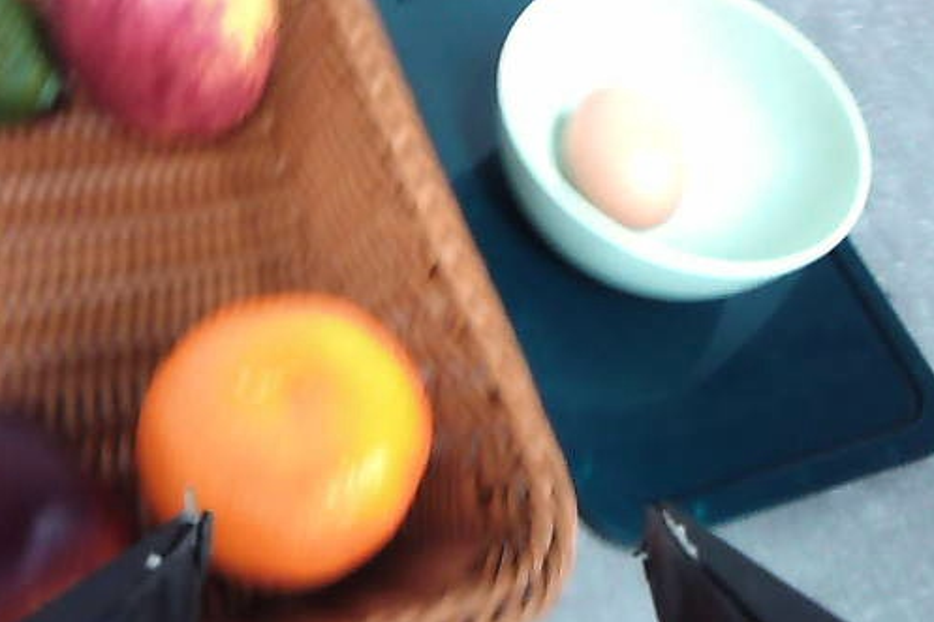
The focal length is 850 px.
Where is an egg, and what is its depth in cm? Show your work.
Pixel: (622, 145)
Edges: (577, 109), (679, 201)
Size in pixels = sqrt((679 - 577)^2 + (201 - 109)^2) = 137 px
Real size: about 5.4 cm
Depth = focal length * real size / size in pixels = 850 * 5.4 / 137 = 33.5 cm
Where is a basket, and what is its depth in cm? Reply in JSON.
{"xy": [21, 267], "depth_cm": 27.6}
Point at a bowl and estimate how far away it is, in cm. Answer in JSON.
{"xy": [769, 121], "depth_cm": 35.3}
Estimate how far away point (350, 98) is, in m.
0.28
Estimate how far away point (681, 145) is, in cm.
34.2
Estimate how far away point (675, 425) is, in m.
0.31
